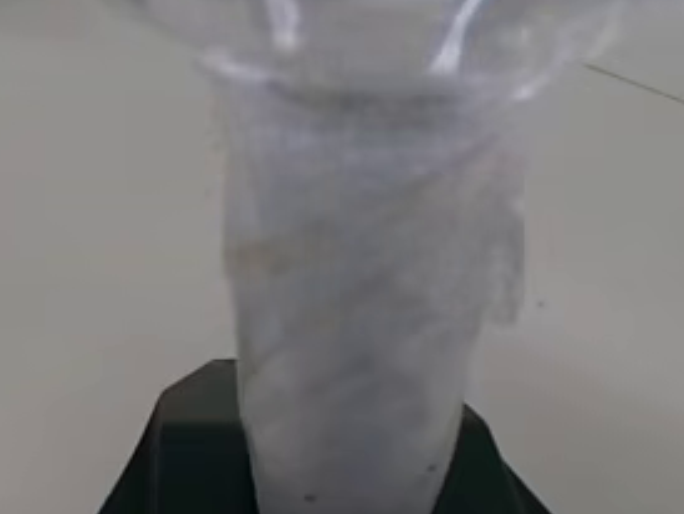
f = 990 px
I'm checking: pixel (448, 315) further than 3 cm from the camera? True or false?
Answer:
true
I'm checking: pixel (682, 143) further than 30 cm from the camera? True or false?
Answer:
false
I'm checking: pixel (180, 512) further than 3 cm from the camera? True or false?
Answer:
true
